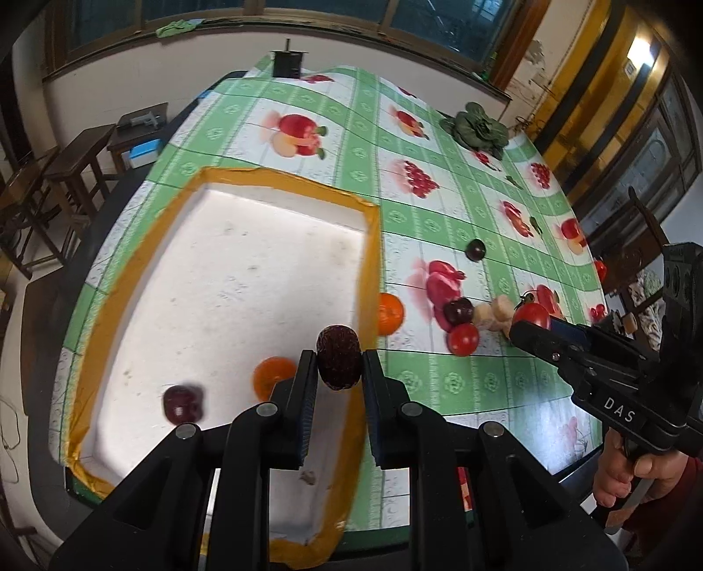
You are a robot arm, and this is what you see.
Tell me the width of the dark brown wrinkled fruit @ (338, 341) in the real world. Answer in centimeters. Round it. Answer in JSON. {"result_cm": 2}
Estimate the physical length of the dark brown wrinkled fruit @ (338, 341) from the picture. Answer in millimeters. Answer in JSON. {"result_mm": 29}
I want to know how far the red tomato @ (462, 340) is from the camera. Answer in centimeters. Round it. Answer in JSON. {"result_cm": 22}
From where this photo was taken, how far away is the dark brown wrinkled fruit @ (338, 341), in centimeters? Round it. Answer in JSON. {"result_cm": 12}
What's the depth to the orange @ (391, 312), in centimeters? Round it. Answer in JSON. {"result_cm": 21}
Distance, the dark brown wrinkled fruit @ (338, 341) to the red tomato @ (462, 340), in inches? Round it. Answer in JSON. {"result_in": 6}
